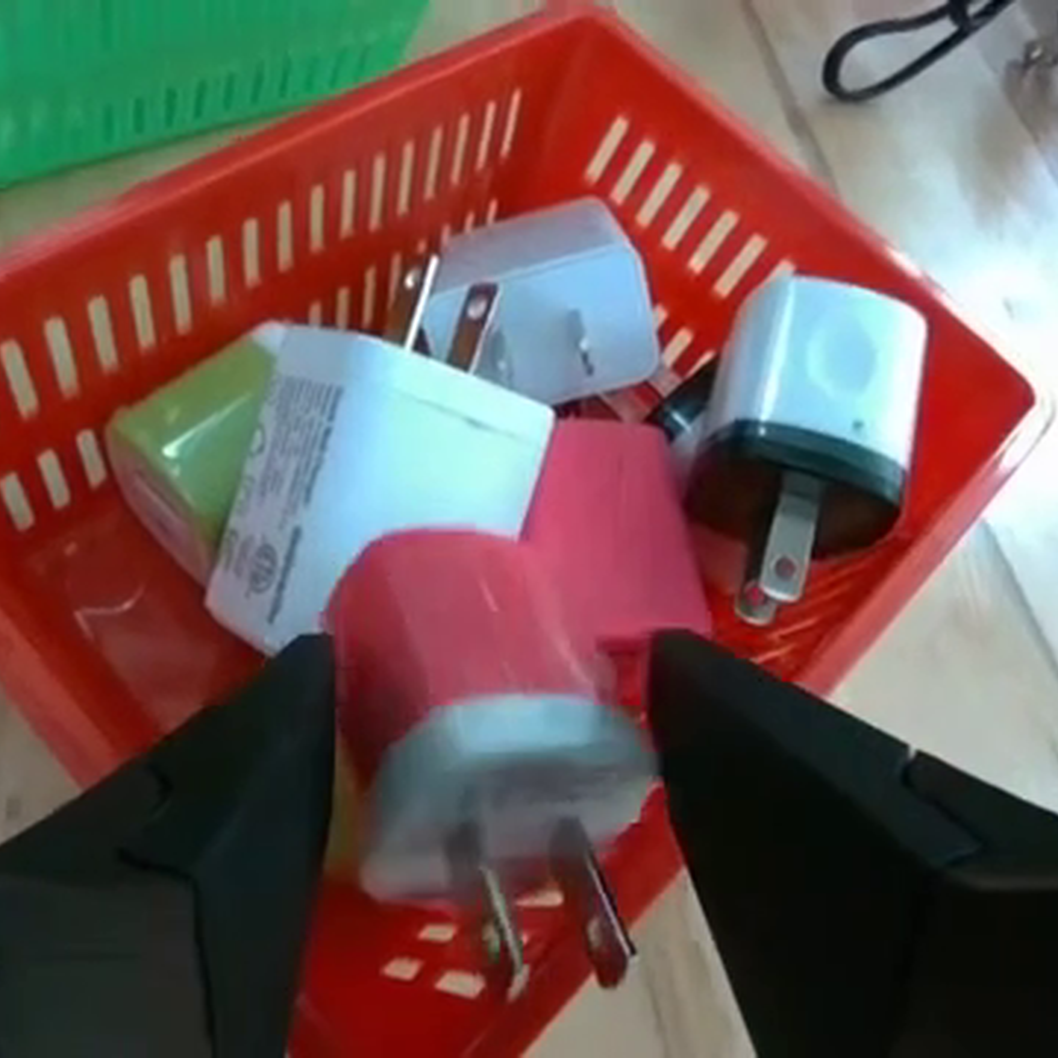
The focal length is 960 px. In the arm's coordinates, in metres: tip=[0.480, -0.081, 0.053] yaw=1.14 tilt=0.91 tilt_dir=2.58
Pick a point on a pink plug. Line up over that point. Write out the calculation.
Pink plug: at (474, 692)
Spot straight below the gripper: (522, 690)
Error right in the picture ≈ -0.007 m
Error up in the picture ≈ -0.006 m
Picture right, in the arm's axes = (cos(yaw), sin(yaw)) = (cos(1.14), sin(1.14)) = (0.418, 0.909)
Picture up, in the arm's axes = (-sin(yaw), cos(yaw)) = (-0.909, 0.418)
Move = error right × picture right + error up × picture up = -0.007 × (0.418, 0.909) + (-0.006) × (-0.909, 0.418) = (0.003, -0.009) m
New position = tip + move = (0.480, -0.081) + (0.003, -0.009) = (0.483, -0.090) m
Length of the move = √(0.003² + (-0.009)²) = 0.009 m
Lined up already (within 0.02 m)? 0.009 < 0.02, so yes
